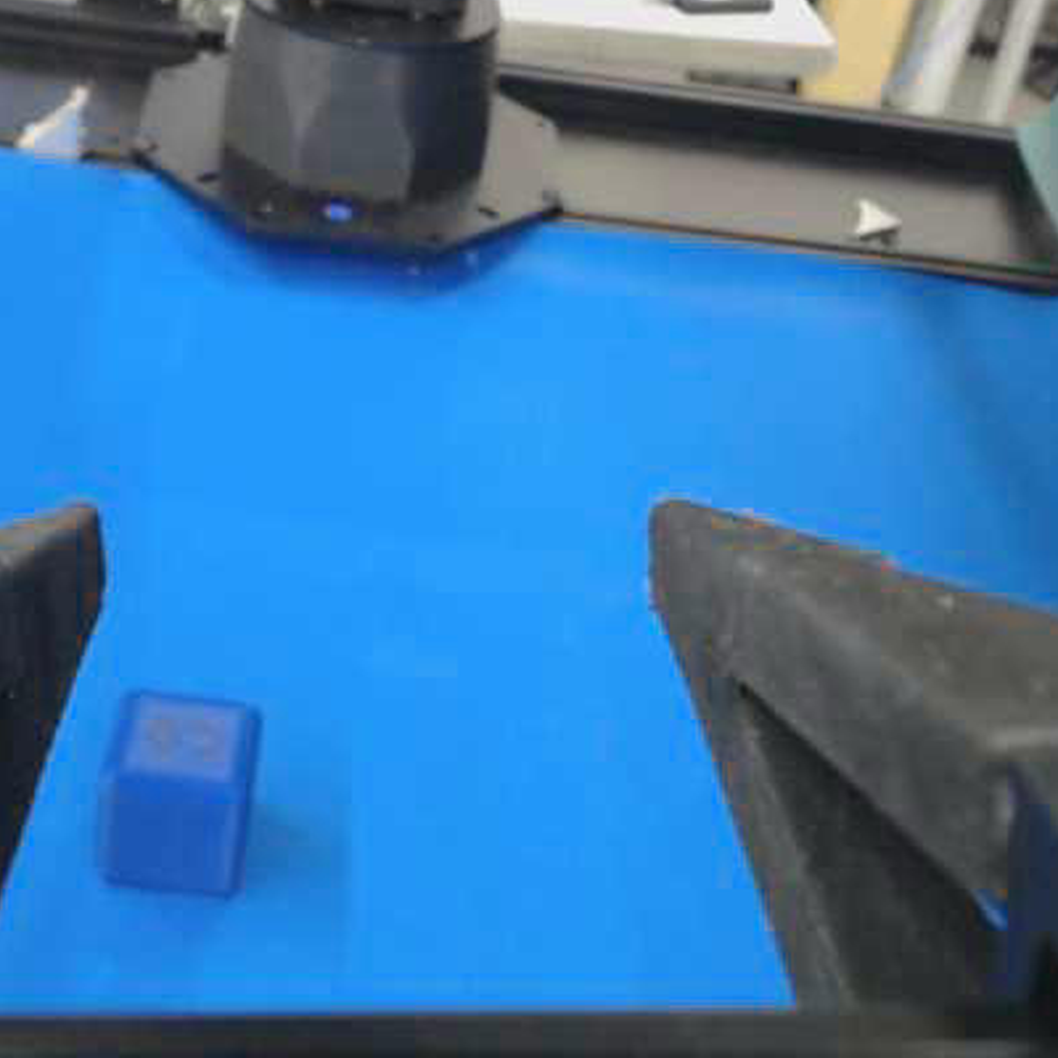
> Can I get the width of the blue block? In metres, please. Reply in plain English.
Something like 0.038 m.
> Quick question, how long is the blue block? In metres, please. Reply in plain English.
I'd guess 0.055 m.
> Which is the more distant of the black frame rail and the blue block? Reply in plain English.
The black frame rail is the farther one.
